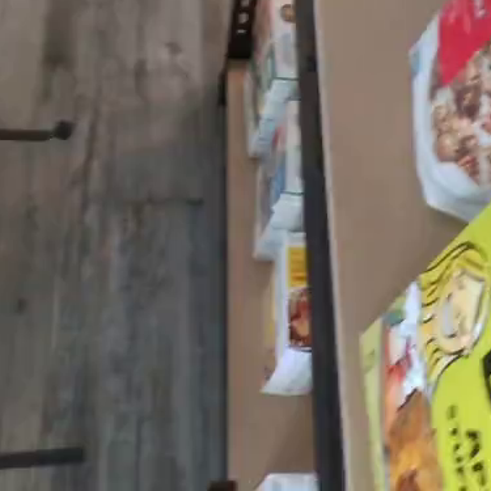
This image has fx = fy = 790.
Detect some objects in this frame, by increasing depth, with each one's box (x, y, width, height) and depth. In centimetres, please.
- white food box: [262, 232, 50, 163], 82.0 cm
- white food box: [254, 101, 50, 158], 91.2 cm

